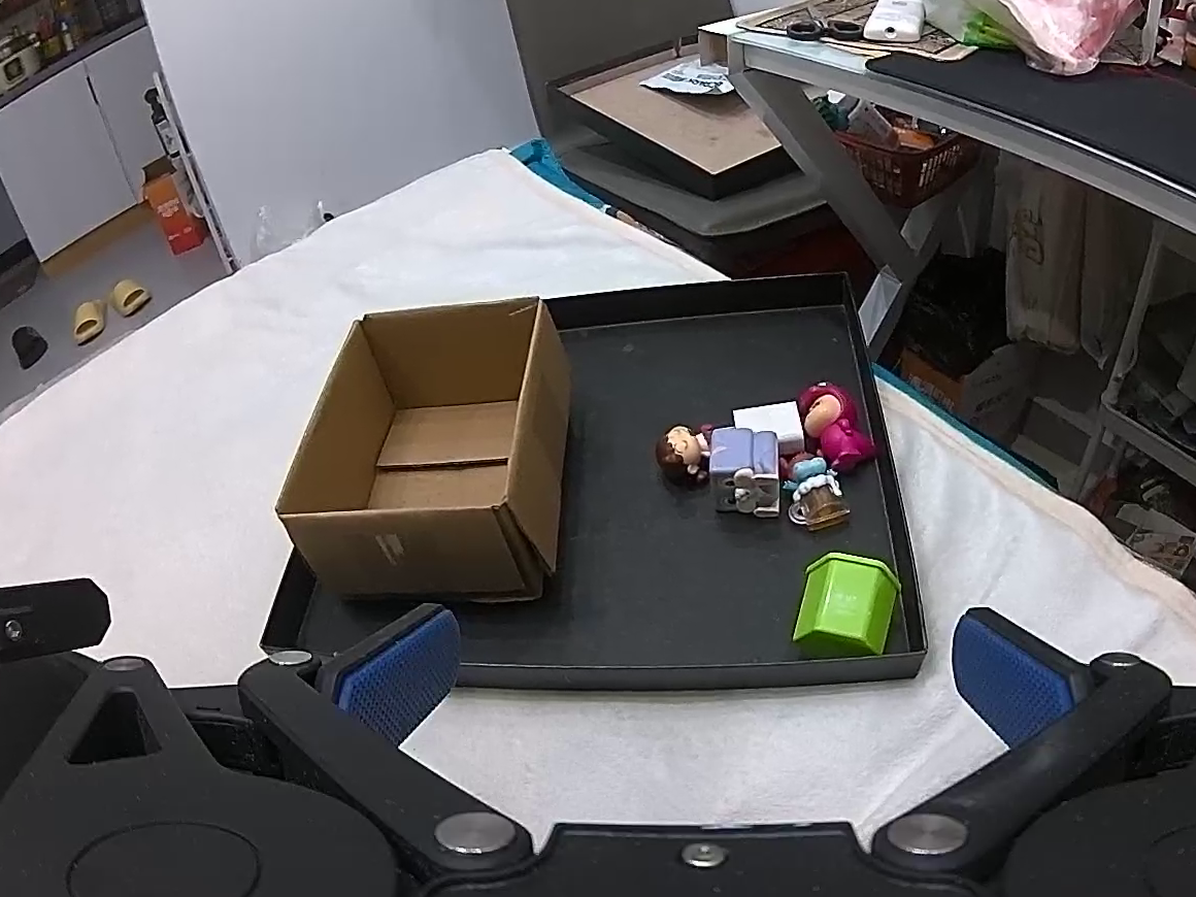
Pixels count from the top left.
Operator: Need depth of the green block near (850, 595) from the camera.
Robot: Around 16.2 inches
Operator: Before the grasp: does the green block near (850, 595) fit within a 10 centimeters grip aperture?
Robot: Yep
